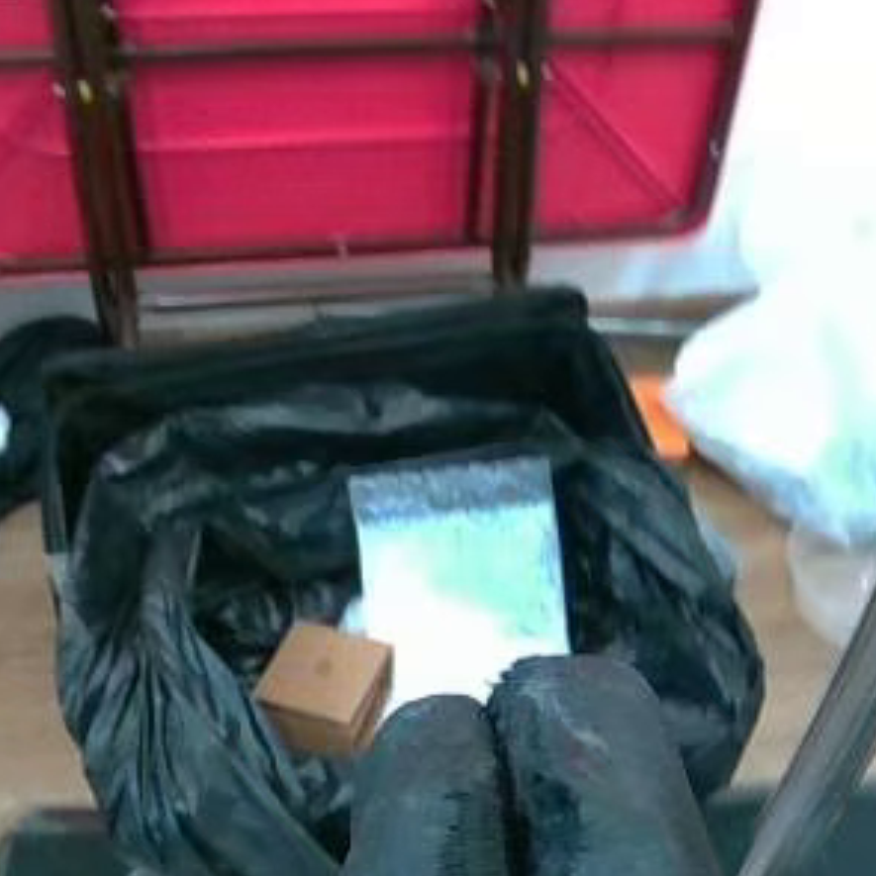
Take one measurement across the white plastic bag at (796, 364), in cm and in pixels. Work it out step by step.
Actual size ≈ 32.9 cm
Opposite edges: (775, 511), (824, 179)
Size in the image = √((824 - 775)² + (511 - 179)²) = 336 px
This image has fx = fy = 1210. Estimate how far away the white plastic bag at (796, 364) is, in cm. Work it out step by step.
Depth = focal length · actual size / size in the image = 1210 · 32.9 / 336 = 118.5 cm
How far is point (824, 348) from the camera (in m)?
1.15
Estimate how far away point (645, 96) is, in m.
1.12
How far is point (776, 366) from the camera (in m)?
1.17
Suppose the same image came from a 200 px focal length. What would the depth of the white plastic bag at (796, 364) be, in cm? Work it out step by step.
Depth = focal length · actual size / size in the image = 200 · 32.9 / 336 = 19.6 cm
